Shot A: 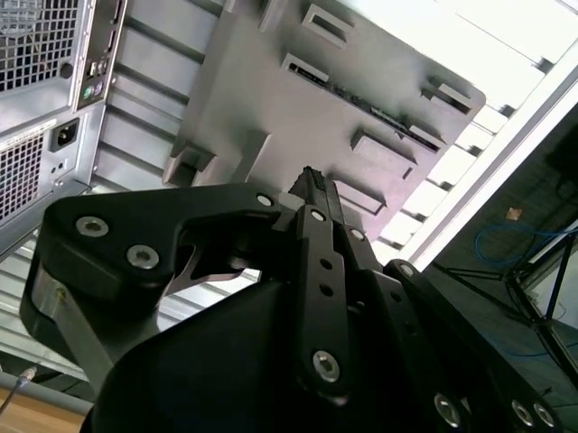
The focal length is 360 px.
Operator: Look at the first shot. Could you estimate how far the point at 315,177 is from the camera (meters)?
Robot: 0.167
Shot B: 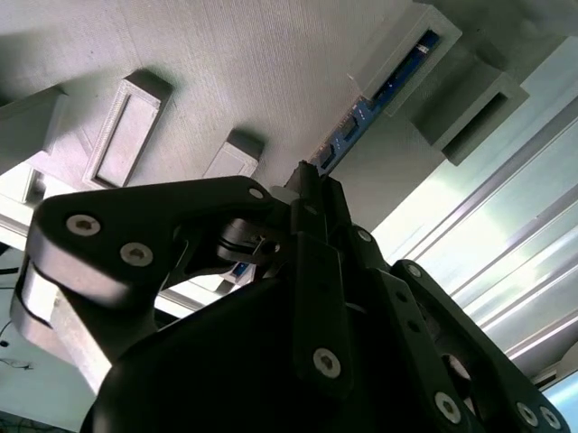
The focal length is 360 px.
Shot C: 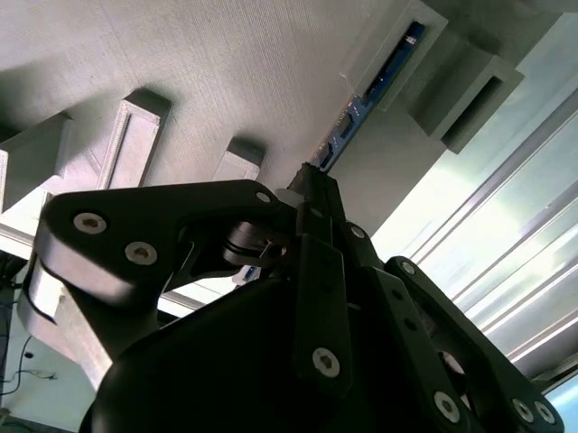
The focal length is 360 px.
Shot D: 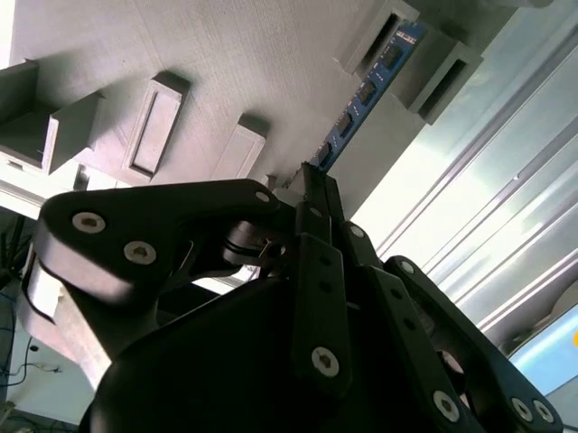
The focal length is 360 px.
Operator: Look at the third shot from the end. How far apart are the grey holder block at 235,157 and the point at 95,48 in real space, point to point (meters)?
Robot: 0.071
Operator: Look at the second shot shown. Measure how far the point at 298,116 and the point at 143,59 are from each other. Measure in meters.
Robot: 0.069
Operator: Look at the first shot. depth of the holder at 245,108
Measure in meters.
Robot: 0.307
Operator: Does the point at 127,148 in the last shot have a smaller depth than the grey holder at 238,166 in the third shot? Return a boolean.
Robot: False
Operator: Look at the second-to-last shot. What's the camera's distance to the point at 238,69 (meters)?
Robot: 0.148
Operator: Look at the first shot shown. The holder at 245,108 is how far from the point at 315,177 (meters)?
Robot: 0.166
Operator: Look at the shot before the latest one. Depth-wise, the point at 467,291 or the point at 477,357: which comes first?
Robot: point at 477,357
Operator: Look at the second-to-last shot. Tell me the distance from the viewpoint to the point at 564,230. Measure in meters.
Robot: 0.196
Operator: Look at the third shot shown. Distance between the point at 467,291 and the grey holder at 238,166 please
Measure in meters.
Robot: 0.165
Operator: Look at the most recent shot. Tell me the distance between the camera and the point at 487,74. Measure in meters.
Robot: 0.184
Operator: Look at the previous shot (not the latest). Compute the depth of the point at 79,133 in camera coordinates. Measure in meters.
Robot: 0.166
